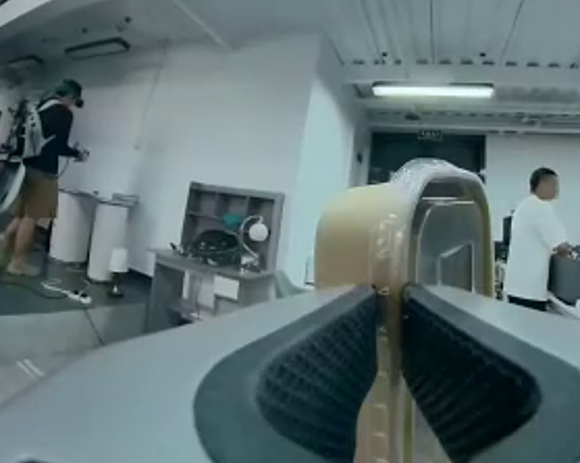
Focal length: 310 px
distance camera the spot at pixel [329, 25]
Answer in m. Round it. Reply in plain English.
Approximately 2.6 m.
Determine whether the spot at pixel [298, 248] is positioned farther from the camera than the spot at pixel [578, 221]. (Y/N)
N
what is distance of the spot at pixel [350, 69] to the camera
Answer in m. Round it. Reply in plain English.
Estimated at 3.4 m.
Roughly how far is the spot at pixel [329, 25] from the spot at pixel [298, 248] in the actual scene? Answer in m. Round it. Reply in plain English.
I'd say 2.2 m.
